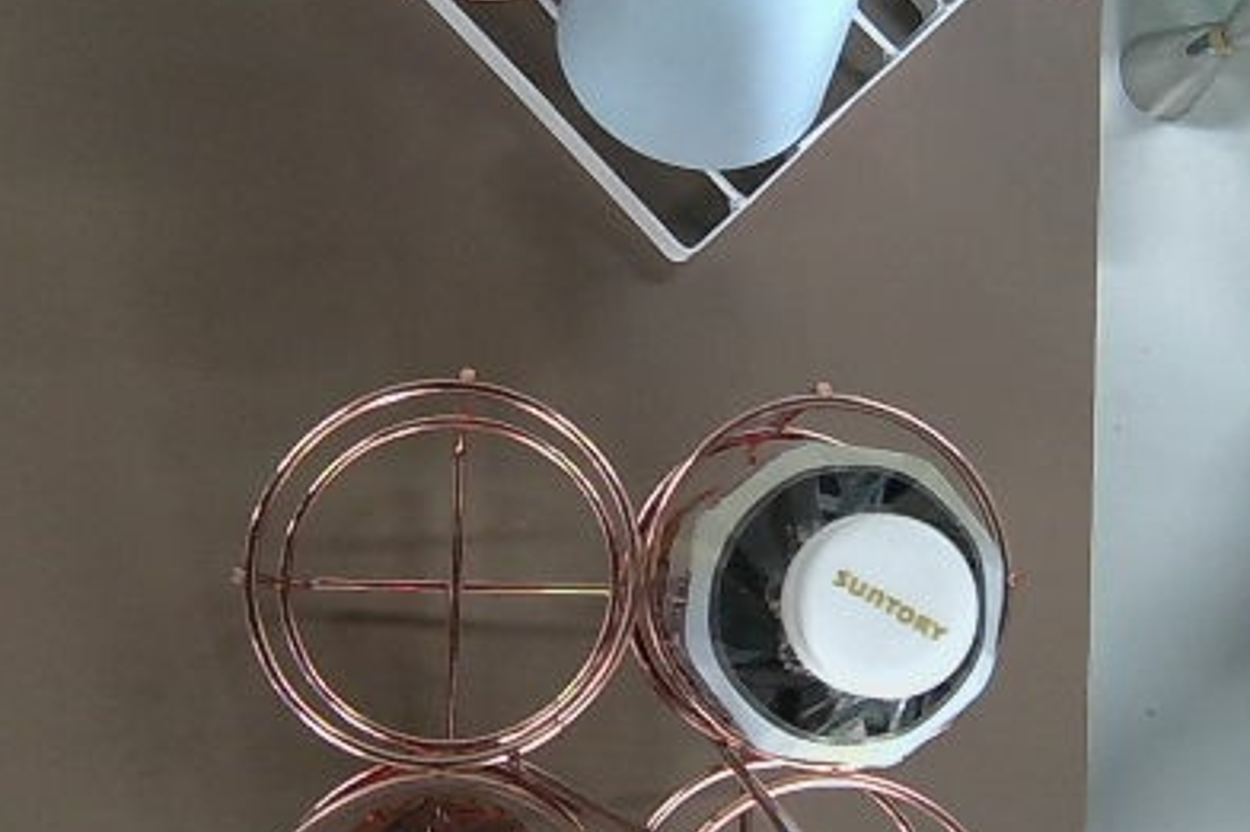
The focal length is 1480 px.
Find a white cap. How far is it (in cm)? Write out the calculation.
Location: (881, 591)
Edge pixels: (782, 607), (980, 607)
Size in pixels = 980 − 782 = 198 px
Real size ≈ 3.9 cm
Depth = focal length × real size ÷ size in pixels = 1480 × 3.9 ÷ 198 = 29.2 cm
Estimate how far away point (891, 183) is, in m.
0.513
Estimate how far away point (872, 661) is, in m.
0.288
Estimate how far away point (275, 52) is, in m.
0.460
